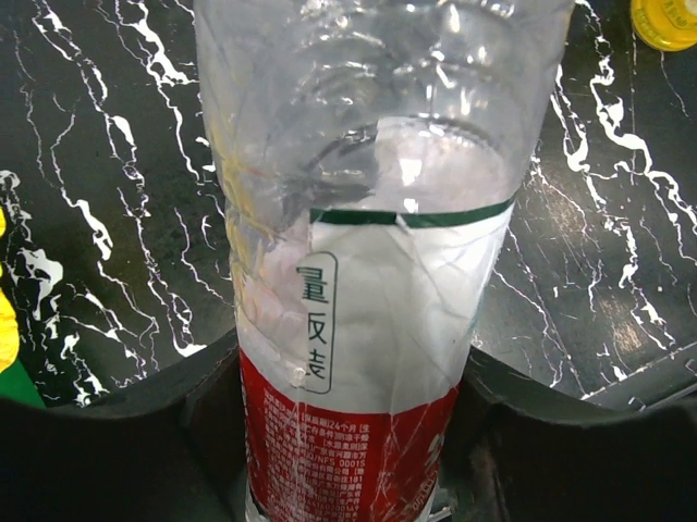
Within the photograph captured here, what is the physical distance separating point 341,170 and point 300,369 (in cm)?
3.5

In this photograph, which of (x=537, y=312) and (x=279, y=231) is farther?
(x=537, y=312)

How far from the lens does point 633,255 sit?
0.345 meters

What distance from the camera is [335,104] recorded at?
2.49 inches

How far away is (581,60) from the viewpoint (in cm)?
34.1

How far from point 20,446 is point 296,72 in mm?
56

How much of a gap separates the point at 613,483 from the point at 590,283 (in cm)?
34.6

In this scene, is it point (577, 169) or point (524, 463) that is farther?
point (577, 169)

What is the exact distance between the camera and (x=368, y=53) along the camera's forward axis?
0.062 m

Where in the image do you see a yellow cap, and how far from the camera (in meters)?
(665, 22), 0.314 meters

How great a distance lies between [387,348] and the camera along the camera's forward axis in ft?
0.234

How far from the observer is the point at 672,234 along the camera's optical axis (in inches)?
13.58

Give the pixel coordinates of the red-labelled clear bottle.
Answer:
[359, 272]

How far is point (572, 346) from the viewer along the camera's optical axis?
34.6 cm

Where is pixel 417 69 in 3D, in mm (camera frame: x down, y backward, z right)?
(-29, -62, 10)

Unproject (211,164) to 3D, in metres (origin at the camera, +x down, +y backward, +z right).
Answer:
(-0.080, -0.339, -0.111)

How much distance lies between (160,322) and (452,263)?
1.060 feet

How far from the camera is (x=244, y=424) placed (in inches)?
3.87

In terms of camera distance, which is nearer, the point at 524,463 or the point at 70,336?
the point at 524,463
